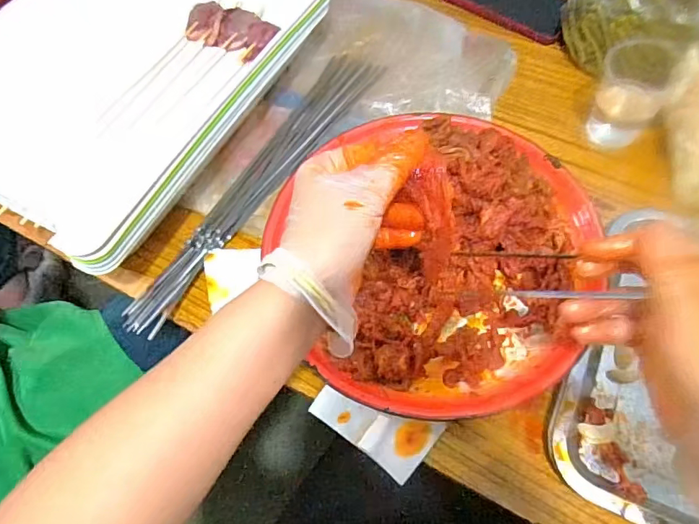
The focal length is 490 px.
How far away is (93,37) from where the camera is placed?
1.682 ft

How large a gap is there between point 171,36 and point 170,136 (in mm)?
118

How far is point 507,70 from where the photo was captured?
0.531 metres

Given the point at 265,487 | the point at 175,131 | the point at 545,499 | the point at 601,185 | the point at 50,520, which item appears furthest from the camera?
the point at 265,487

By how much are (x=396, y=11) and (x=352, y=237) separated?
439mm

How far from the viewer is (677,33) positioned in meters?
0.458

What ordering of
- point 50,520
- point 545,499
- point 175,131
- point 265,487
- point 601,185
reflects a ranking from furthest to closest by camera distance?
point 265,487 → point 175,131 → point 601,185 → point 545,499 → point 50,520

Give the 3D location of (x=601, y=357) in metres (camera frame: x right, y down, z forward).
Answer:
(0.203, 0.077, 0.392)

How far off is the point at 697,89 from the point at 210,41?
1.590ft

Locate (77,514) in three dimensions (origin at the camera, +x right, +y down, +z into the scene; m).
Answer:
(-0.123, 0.114, 0.220)

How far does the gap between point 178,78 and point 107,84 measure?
2.83 inches

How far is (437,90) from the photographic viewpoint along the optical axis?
0.531m

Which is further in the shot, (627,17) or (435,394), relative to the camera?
(627,17)

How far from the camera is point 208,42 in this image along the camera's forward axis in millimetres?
542

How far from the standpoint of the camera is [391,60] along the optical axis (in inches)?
22.05

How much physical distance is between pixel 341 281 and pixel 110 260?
0.777ft

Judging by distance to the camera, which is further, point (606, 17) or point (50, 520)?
point (606, 17)

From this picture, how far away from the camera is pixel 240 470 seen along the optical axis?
2.952ft

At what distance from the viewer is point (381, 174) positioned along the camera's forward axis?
0.884 ft

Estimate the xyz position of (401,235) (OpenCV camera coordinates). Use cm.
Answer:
(3.4, -1.7, 31.7)

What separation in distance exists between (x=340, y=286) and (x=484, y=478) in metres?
0.216

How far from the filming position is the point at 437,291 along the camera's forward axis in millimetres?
407

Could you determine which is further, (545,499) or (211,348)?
(545,499)
